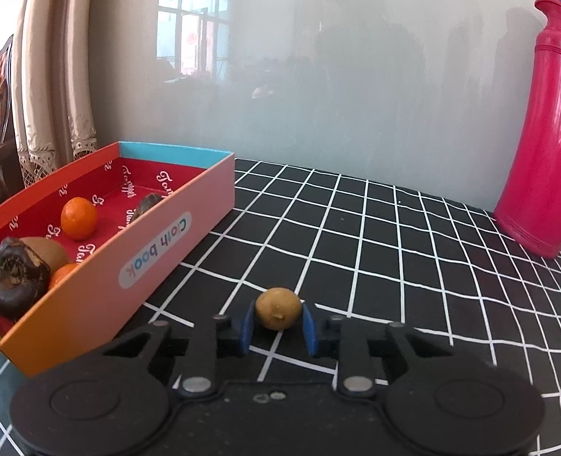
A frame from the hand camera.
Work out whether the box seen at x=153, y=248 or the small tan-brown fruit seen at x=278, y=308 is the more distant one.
Probably the box.
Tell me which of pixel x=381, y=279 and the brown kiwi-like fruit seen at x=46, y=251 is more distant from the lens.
Pixel x=381, y=279 is deeper.
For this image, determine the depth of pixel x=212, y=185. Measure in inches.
Approximately 8.7 inches.
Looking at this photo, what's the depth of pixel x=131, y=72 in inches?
The depth is 16.8 inches.
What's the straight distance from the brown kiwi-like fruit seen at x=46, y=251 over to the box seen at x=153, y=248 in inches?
The distance is about 3.1 inches.
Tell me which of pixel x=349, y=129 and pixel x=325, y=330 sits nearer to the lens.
Pixel x=325, y=330 is nearer.
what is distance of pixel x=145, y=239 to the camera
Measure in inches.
Depth: 6.0 inches.
